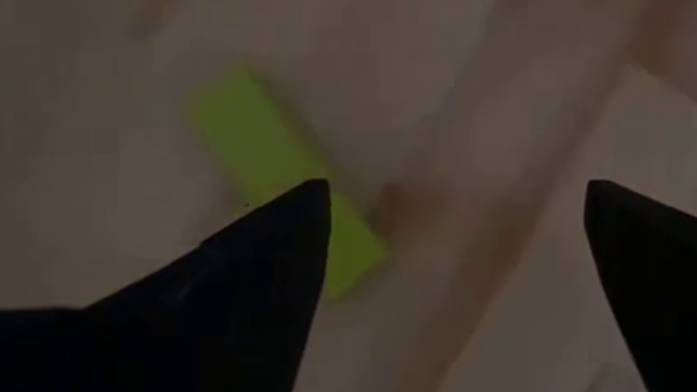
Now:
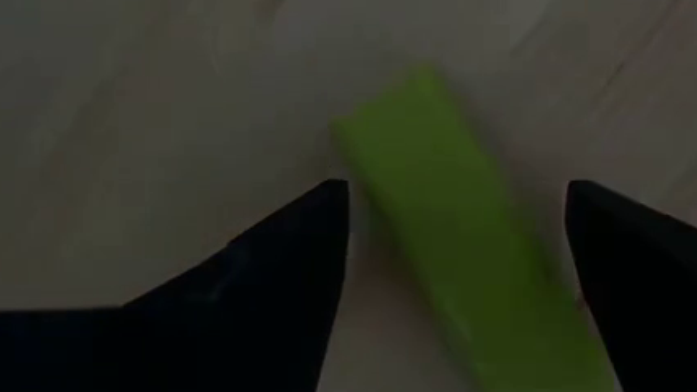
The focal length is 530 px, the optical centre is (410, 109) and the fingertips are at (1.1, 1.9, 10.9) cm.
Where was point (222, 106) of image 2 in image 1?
[119, 106]
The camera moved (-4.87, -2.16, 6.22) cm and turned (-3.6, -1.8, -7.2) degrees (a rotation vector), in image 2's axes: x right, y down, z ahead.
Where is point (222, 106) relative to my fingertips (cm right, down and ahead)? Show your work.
Match in image 1: (119, 106)
Lens distortion: small
With the camera's turn undone = (119, 106) rotated by (3.6, 1.8, 7.2) degrees = (144, 38)
Shift in x = 144 - 222 = -78 px
Pixels from centre = 144 - 410 = -266 px
Depth = (focal length · move right - pixels from centre · move ahead) / shift = (530 · (-4.87) - (-266) · 6.22) / (-78) = (-2581.1 - (-1654.52)) / (-78) = -926.58 / (-78) = 11.9 cm
Right of the camera = (x - centre x) · depth / focal length = (222 - 410) · 11.9 / 530 = -4.2 cm
Down from the camera = (y - centre y) · depth / focal length = (106 - 109) · 11.9 / 530 = -0.1 cm
From the fingertips = (right, down, depth) - fingertips = (-4.2, -0.1, 11.9) - (1.1, 1.9, 10.9) = (-5.3, -2.0, 1.0) cm
Is that point where the fingertips would close? no
